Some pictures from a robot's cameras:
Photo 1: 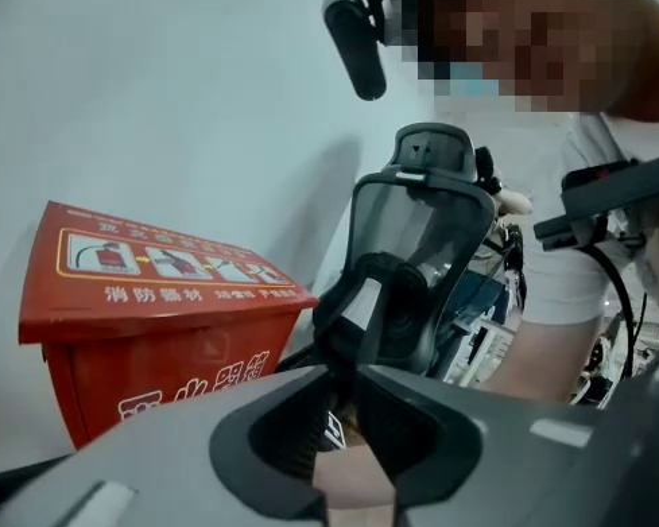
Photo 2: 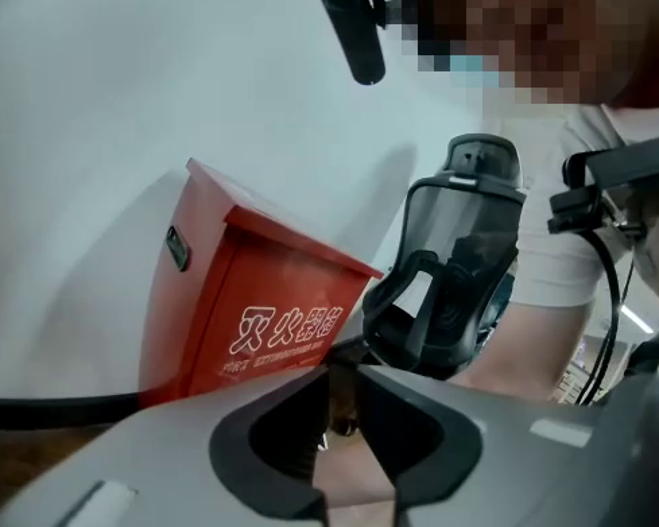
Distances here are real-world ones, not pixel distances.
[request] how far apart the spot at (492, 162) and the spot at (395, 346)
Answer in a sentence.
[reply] The actual distance between the spot at (492, 162) and the spot at (395, 346) is close to 66.3 cm.
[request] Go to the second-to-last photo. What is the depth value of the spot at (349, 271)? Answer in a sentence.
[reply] The distance between the lens and the spot at (349, 271) is 68.4 cm.
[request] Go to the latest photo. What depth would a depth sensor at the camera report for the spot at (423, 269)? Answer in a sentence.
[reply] Seen from the camera, the spot at (423, 269) lies at a depth of 61.9 cm.
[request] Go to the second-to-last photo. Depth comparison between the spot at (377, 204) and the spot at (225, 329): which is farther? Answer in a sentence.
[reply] Comparing the spot at (225, 329) and the spot at (377, 204), the more distant object is the spot at (377, 204).
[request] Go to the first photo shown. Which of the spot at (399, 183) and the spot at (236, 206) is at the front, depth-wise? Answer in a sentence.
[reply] Looking at the spot at (399, 183) and the spot at (236, 206), the camera sits closer to the spot at (236, 206).
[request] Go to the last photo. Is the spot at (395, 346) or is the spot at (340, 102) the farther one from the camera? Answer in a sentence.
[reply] Ranking the spot at (395, 346) and the spot at (340, 102) by depth, the farther comes out as the spot at (395, 346).
